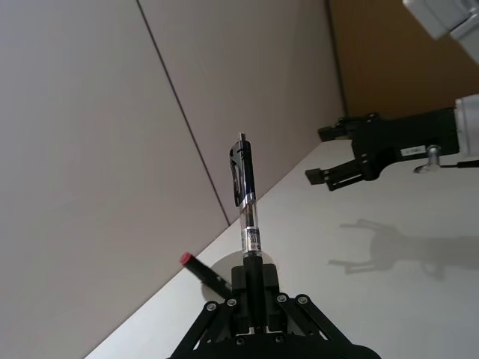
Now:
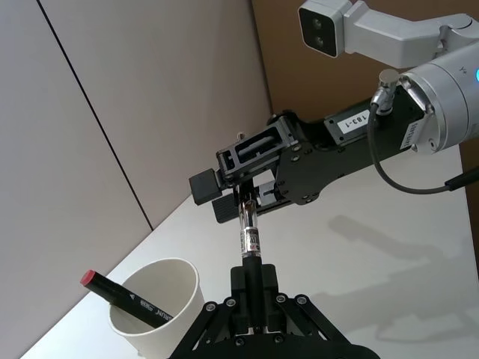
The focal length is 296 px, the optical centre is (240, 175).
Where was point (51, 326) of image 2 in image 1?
[146, 297]
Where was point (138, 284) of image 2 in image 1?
[223, 269]
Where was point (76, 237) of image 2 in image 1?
[168, 225]
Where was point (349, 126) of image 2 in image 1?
moved
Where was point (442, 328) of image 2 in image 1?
out of view
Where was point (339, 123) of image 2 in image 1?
moved
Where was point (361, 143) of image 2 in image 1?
moved
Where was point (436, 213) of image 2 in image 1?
out of view
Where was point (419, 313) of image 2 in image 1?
out of view
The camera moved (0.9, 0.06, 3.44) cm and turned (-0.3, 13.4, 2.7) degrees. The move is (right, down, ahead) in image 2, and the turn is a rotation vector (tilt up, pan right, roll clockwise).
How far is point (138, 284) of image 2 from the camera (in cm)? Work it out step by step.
In image 1: (223, 269)
Lens distortion: small
Corrected for the turn = (223, 269) rotated by (0.3, -13.4, -2.7) degrees = (156, 273)
Shift in x = 156 - 138 = 18 px
Pixels from centre = 156 - 240 = -84 px
Depth = (focal length × move right - pixels from centre × move ahead) / shift = (296 × 0.9 - (-84) × 3.44) / 18 = (266.4 - (-288.96)) / 18 = 555.36 / 18 = 30.9 cm
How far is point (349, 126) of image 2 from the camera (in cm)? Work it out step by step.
In image 1: it moved, so can't triangulate
Depth by eye ≈ 17.4 cm
